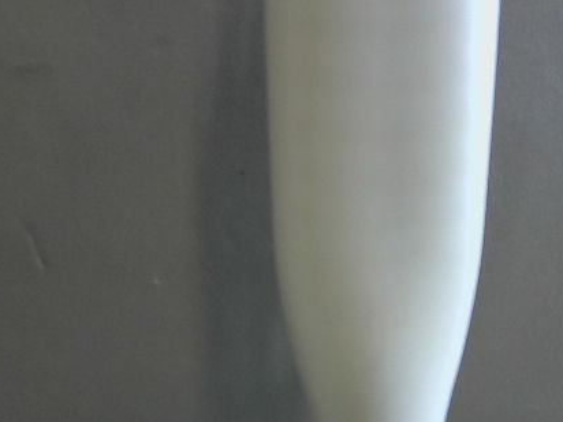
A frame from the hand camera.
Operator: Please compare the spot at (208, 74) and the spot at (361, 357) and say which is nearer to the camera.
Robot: That's the spot at (361, 357).
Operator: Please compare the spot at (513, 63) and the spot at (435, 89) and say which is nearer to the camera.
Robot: That's the spot at (435, 89).
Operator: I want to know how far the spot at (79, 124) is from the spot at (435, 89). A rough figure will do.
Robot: Best guess: 0.15 meters.
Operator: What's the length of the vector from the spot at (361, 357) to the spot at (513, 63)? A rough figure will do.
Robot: I get 0.16 meters.
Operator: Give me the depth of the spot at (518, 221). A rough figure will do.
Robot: About 0.25 meters from the camera.
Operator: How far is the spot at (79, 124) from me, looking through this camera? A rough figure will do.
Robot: 0.24 meters or so.
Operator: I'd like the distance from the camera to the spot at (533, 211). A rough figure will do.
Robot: The depth is 0.25 meters.
